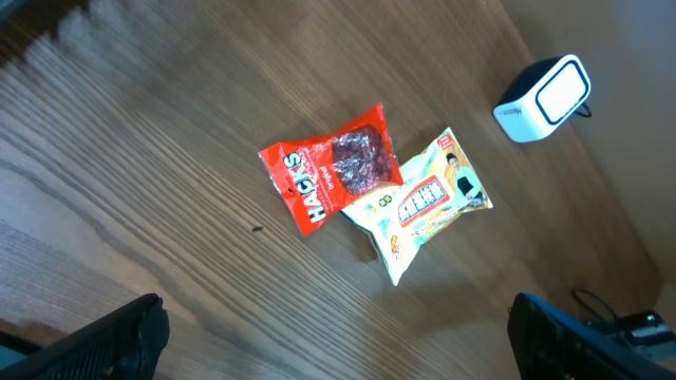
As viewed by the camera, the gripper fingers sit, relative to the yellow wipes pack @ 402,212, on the left.
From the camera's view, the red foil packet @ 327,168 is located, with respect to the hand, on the left.
